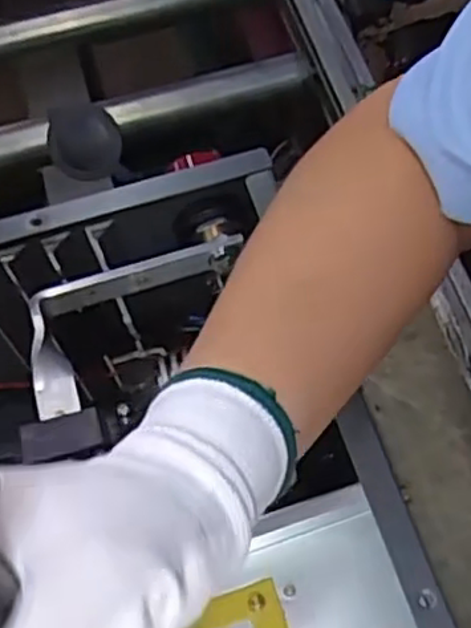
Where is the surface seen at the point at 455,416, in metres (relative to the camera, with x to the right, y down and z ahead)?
(0.172, 0.080, 0.624)

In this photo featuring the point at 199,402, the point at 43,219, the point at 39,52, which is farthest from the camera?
the point at 39,52

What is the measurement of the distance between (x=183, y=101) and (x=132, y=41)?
0.15 meters

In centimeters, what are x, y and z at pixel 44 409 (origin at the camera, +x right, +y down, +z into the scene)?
(-9.5, 4.8, 42.1)

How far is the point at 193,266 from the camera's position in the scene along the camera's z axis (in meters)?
0.46

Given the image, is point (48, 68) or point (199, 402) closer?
point (199, 402)

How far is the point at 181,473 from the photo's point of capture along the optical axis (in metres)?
0.22

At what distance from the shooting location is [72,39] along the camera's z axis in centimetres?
90.8

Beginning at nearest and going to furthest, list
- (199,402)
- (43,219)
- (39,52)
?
(199,402) < (43,219) < (39,52)

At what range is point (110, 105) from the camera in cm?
82.9

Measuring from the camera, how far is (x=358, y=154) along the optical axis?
1.089ft

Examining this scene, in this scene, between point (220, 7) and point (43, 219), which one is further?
point (220, 7)

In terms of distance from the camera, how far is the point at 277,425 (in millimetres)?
254

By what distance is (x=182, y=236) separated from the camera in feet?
1.51

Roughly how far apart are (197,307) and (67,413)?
126 millimetres

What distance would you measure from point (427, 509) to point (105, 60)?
629 millimetres

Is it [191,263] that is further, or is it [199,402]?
[191,263]

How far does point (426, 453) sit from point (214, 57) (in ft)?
1.94

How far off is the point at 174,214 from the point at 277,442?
0.24 m

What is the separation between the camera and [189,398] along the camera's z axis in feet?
0.83

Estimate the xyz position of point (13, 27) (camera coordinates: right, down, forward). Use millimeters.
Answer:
(-233, -304, 891)

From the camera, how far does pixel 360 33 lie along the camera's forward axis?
33.31 inches

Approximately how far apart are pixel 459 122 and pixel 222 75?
22.04 inches
